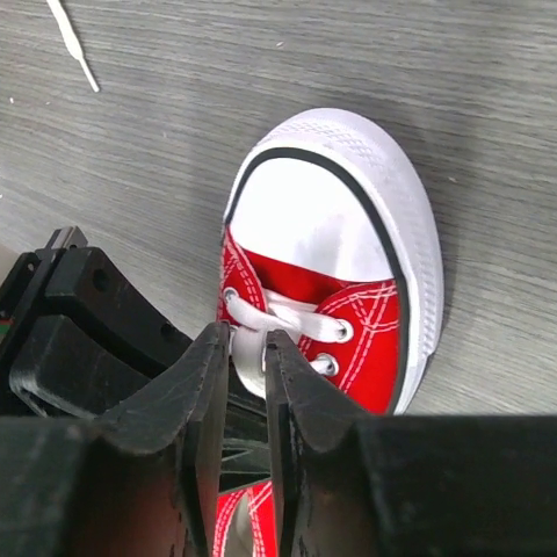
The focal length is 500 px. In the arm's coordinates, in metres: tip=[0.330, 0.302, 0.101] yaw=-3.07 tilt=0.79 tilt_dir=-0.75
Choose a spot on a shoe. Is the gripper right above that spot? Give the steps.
Shoe: pixel (332, 263)
Where the gripper would land: (314, 293)
Gap right in the picture ~ 0.007 m
Gap up in the picture ~ 0.014 m
Picture right, in the arm's axes = (cos(yaw), sin(yaw)) = (cos(-3.07), sin(-3.07)) = (-0.997, -0.072)
Picture up, in the arm's axes = (-sin(yaw), cos(yaw)) = (0.072, -0.997)
Move = gap right * picture right + gap up * picture up = 0.007 * (-0.997, -0.072) + 0.014 * (0.072, -0.997) = (-0.006, -0.014) m
New position = tip + move = (0.330, 0.302) + (-0.006, -0.014) = (0.324, 0.288) m
Distance to move = sqrt((-0.006)**2 + (-0.014)**2) = 0.015 m
Lined up (within 0.02 m)? 0.015 < 0.02, so yes
